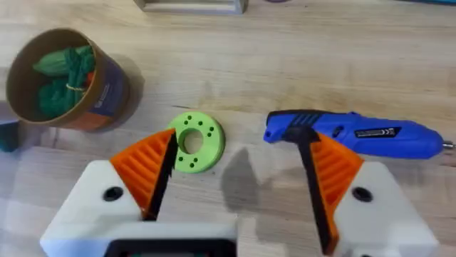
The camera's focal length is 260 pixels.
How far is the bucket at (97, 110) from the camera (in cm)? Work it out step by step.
Real size ≈ 13.2 cm
Edge pixels: (63, 127), (75, 30)
Size in the image = √((75 - 63)² + (127 - 30)²) = 98 px
Distance = focal length · real size / size in the image = 260 · 13.2 / 98 = 35.0 cm
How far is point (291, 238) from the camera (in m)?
0.33
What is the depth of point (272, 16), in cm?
41.1
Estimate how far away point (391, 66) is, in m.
0.36
